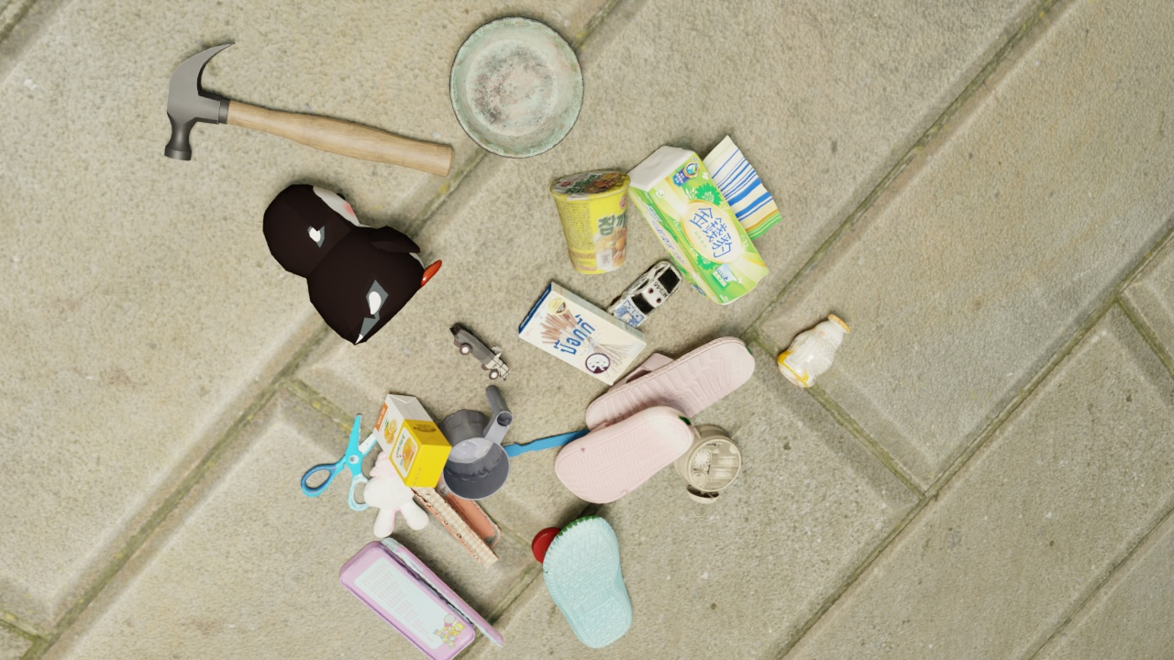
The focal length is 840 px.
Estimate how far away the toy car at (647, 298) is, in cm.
110.4
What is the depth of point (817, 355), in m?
1.148
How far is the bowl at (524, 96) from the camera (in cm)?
98.6
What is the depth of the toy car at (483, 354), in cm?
106.4
